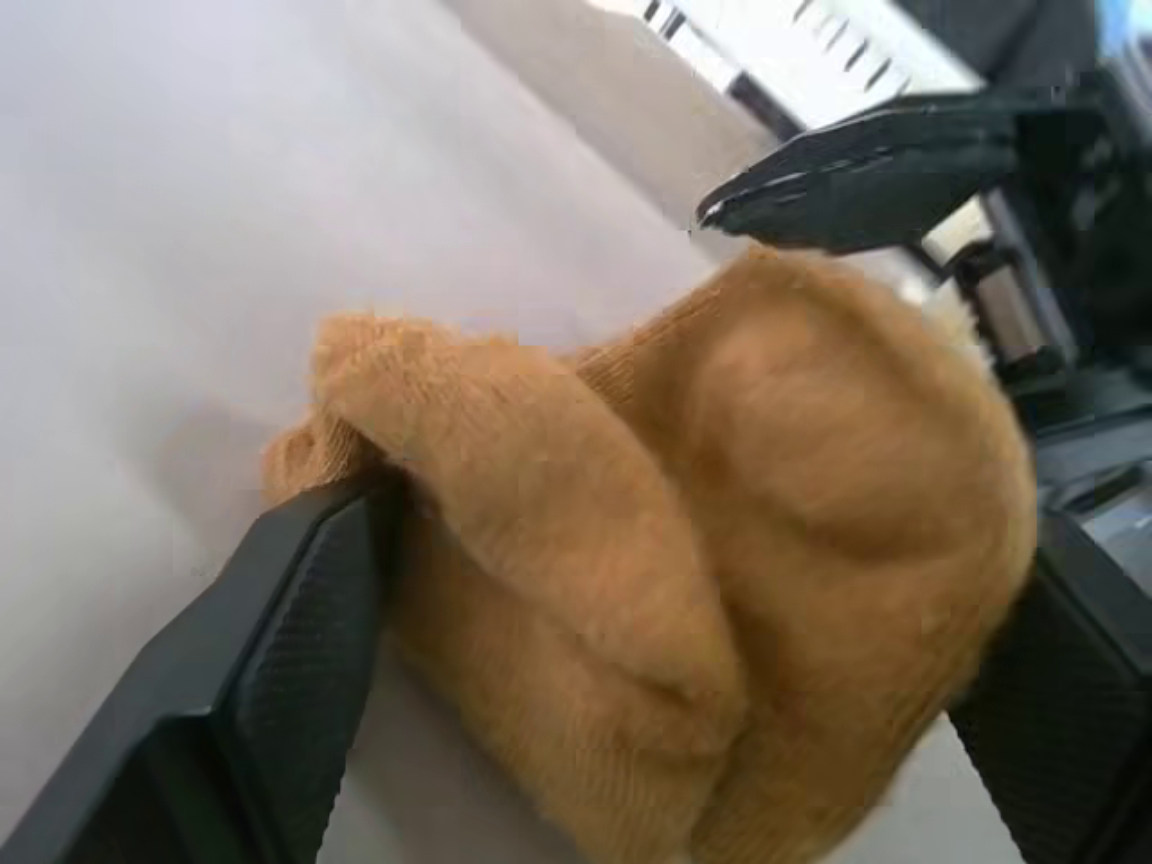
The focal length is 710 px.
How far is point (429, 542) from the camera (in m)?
0.096
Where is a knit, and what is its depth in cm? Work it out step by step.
Position in the image: (722, 544)
Endpoints: (452, 699), (897, 300)
Apparent span = √((897 − 452)² + (699 − 300)²) = 598 px
True span ≈ 7.2 cm
Distance from the camera = focal length × true span ÷ apparent span = 710 × 7.2 ÷ 598 = 8.5 cm
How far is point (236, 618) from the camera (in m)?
0.063
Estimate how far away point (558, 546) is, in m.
0.077
